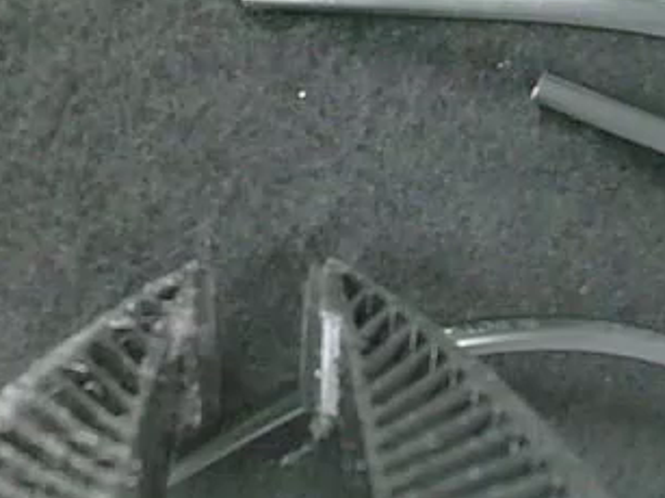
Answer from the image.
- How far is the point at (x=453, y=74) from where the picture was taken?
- 6.2 in
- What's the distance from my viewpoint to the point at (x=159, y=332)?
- 4.6 in
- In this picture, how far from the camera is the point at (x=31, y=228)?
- 5.9 in
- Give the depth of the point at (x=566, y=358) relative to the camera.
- 6.5 in
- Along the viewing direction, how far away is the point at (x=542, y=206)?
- 6.4 in
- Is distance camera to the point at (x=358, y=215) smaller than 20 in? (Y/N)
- Y
